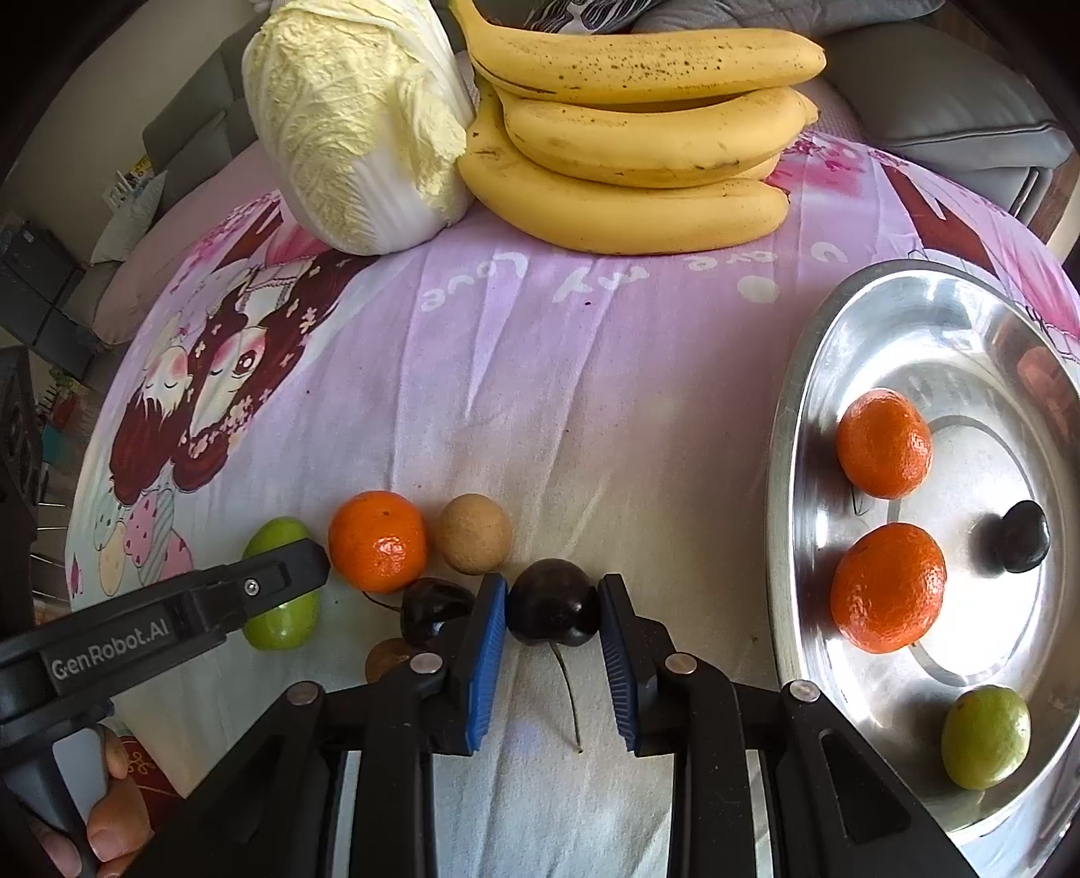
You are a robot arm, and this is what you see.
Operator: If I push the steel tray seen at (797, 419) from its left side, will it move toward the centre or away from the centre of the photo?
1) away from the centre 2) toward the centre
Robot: 1
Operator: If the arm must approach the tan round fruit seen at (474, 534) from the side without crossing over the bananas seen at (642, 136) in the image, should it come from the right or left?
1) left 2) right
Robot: 1
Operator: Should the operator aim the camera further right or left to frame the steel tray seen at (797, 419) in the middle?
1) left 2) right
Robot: 2
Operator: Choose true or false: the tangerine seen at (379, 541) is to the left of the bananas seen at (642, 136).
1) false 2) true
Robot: 2
